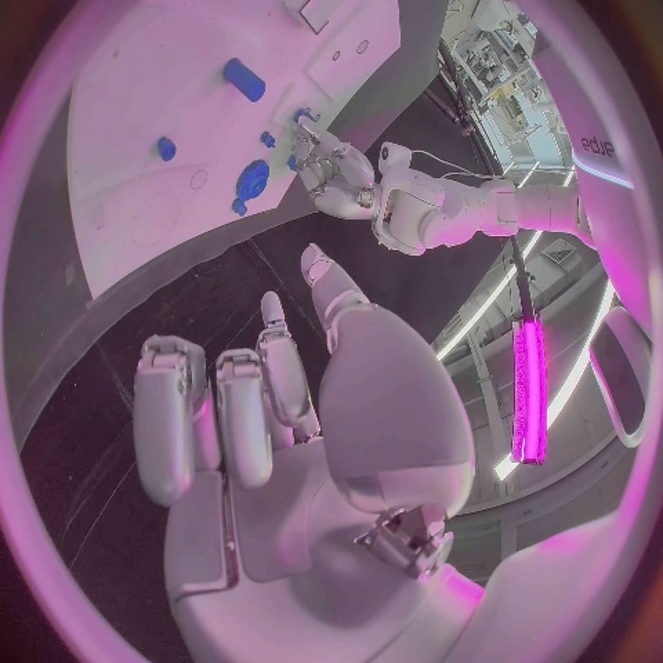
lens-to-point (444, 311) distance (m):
1.173
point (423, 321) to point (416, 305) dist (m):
0.116
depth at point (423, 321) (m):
1.184
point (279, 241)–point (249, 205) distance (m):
0.660
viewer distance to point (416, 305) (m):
1.142
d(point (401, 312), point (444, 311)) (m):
0.360
